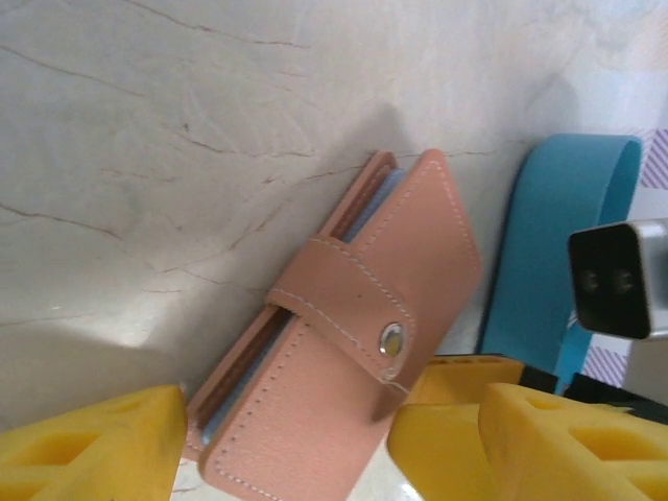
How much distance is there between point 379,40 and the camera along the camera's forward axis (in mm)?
120

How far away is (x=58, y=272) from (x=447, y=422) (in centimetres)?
9.6

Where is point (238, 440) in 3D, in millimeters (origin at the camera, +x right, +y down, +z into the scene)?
(-20, 43, 92)

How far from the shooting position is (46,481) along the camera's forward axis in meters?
0.056

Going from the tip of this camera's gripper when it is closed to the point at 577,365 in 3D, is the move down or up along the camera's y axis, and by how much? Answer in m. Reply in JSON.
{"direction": "down", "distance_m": 0.047}

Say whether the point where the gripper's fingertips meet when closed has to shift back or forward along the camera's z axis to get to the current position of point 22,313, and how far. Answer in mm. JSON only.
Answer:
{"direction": "back", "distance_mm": 21}

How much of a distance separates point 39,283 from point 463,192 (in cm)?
16.2

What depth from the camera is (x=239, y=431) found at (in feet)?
0.302

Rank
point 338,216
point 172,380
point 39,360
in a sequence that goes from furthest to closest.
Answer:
point 338,216
point 172,380
point 39,360

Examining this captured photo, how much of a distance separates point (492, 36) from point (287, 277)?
137mm

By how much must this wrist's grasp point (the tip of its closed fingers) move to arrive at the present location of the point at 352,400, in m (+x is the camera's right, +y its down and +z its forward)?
(0.006, 0.007, 0.025)

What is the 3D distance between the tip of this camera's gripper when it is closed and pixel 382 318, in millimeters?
29

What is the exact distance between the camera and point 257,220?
0.342ft

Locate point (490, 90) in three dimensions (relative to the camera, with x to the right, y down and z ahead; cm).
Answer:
(7.1, -7.1, 17.8)

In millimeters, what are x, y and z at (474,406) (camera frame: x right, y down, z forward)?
(42, 45, 117)

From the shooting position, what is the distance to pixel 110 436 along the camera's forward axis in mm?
67

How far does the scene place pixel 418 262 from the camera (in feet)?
0.414

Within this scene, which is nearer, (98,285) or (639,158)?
(98,285)

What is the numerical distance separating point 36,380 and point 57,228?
0.029m

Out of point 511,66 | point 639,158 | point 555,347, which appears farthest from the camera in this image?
point 639,158

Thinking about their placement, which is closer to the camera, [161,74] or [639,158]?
[161,74]

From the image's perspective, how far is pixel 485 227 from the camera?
21.2cm

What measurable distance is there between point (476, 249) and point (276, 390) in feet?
0.298

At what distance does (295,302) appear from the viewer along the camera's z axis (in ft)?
0.331

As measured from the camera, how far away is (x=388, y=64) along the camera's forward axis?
12.5 cm

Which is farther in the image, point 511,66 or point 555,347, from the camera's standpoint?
point 555,347

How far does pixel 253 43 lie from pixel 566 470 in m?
0.100
